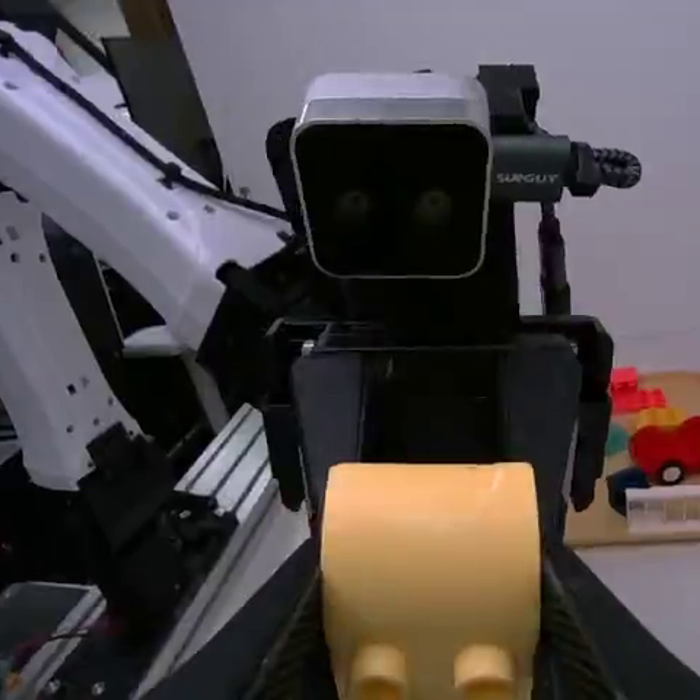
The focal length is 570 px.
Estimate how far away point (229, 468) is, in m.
0.667
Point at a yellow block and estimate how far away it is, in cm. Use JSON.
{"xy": [432, 546], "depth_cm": 8.1}
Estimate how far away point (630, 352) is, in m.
0.789
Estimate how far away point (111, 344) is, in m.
1.105
